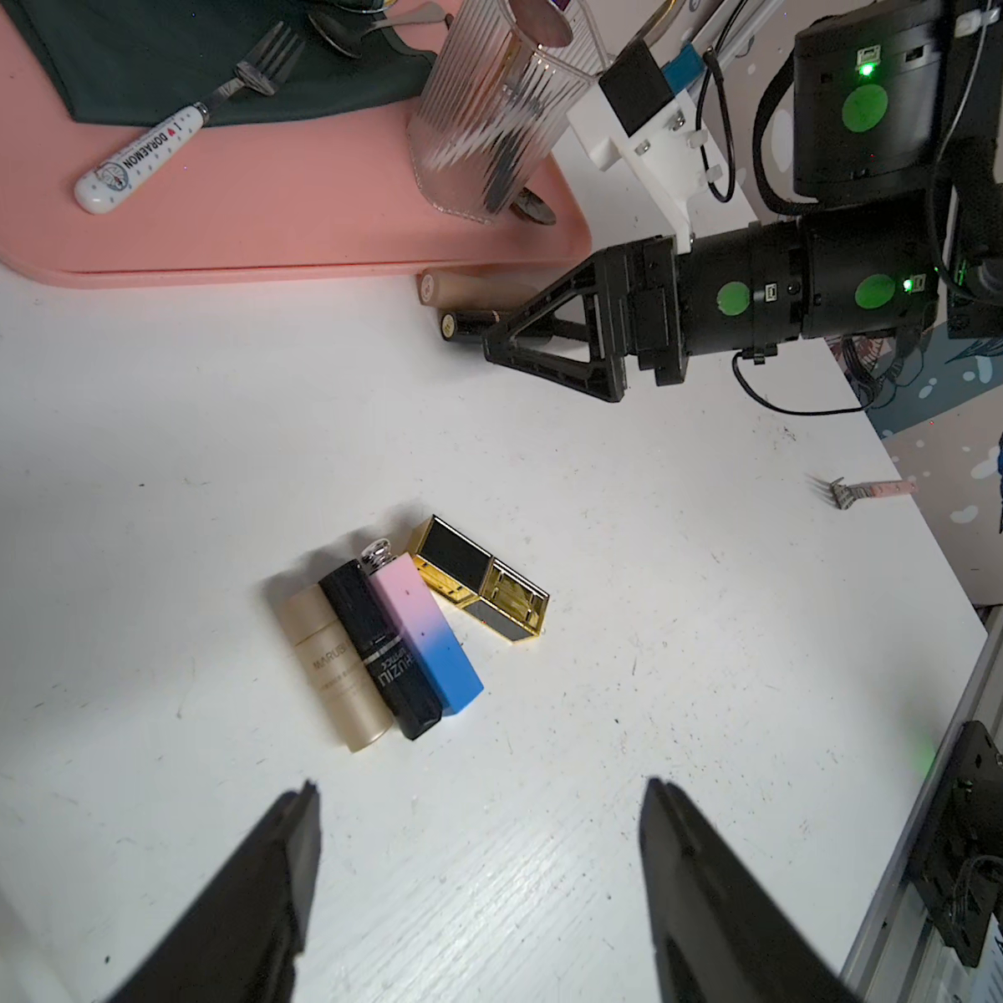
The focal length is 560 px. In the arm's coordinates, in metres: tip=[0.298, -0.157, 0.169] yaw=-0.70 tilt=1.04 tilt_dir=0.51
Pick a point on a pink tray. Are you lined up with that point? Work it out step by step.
Pink tray: at (288, 200)
Spot straight below the gripper: (273, 803)
Error right in the picture ≈ -0.038 m (measured in the arm's xy plane; from this camera angle, the point appears right of the landing spot)
Error up in the picture ≈ 0.281 m
Picture right, in the arm's axes = (cos(yaw), sin(yaw)) = (cos(-0.70), sin(-0.70)) = (0.765, -0.644)
Picture up, in the arm's axes = (-sin(yaw), cos(yaw)) = (0.644, 0.765)
Move = error right × picture right + error up × picture up = -0.038 × (0.765, -0.644) + 0.281 × (0.644, 0.765) = (0.152, 0.239) m
Goal = tip + move = (0.298, -0.157) + (0.152, 0.239) = (0.450, 0.082) m
Distance to move = √(0.152² + 0.239²) = 0.283 m
Lined up (within 0.02 m)? 0.283 ≥ 0.02, so no
